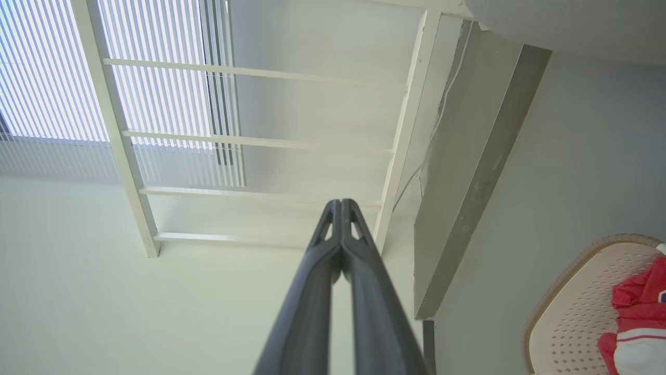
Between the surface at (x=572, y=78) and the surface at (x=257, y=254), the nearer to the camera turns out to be the surface at (x=572, y=78).
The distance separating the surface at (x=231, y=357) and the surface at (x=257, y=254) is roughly thirty-four centimetres.
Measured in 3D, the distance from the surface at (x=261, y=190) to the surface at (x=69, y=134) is seventy-nine centimetres.
